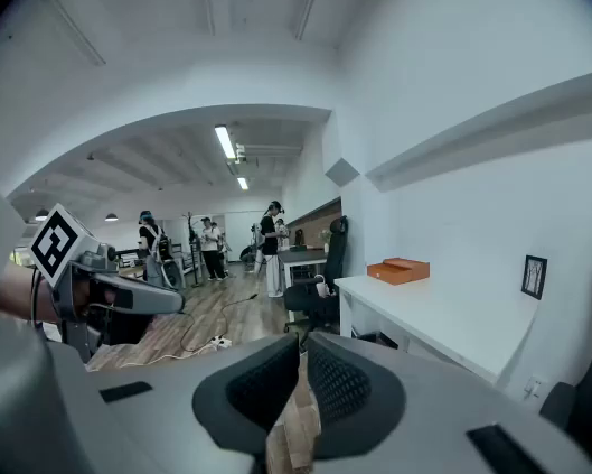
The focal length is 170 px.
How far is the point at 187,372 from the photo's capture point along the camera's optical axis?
0.155 feet

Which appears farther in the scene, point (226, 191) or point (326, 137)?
point (226, 191)

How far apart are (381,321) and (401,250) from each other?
0.75 meters

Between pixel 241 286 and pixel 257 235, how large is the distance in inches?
61.75

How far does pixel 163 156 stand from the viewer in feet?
12.58

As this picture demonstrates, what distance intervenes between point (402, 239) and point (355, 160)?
2.465 ft

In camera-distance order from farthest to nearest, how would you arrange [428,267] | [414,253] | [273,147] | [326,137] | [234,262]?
[234,262], [273,147], [326,137], [414,253], [428,267]

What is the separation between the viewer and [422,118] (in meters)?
0.68

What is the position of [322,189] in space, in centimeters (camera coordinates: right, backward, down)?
(40.4, -250.4, -71.7)

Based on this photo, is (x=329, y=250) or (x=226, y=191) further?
(x=226, y=191)

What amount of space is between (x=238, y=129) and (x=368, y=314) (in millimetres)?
3766

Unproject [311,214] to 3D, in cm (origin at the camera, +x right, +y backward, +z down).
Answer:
(35.4, -380.8, -51.1)

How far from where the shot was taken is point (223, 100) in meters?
1.27

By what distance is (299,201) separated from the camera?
4163mm

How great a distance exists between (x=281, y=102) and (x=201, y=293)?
374.2 centimetres

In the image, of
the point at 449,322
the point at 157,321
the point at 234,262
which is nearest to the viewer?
the point at 449,322

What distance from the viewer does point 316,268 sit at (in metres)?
2.20

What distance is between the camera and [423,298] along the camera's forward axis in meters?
0.54

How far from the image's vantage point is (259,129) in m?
3.11

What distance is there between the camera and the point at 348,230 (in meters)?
1.64

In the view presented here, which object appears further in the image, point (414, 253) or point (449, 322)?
point (414, 253)

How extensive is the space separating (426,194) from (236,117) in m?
1.82

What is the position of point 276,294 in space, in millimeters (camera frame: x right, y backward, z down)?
(-354, -2974, 1045)
